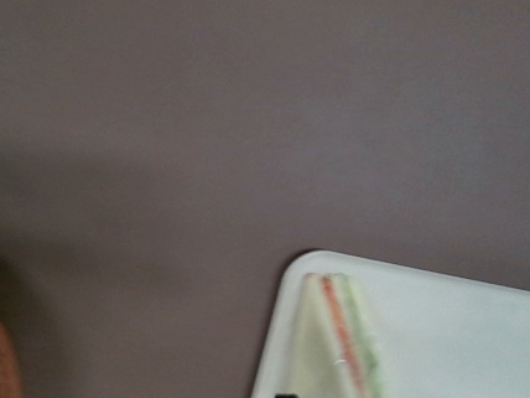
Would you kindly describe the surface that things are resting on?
Things are resting on a plain, dark greyish-brown surface.
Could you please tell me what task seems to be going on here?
Possibly handling food
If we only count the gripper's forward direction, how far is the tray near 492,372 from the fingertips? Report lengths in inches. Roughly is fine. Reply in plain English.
Only counting the approach direction, the tray near 492,372 is forward of the fingertip plane by 11 inches.
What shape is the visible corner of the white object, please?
Rounded
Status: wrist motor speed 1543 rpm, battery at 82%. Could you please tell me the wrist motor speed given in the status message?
1543 rpm
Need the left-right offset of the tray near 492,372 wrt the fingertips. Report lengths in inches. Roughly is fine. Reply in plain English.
Taken left-right from the claw, the tray near 492,372 is located 12 inches right.
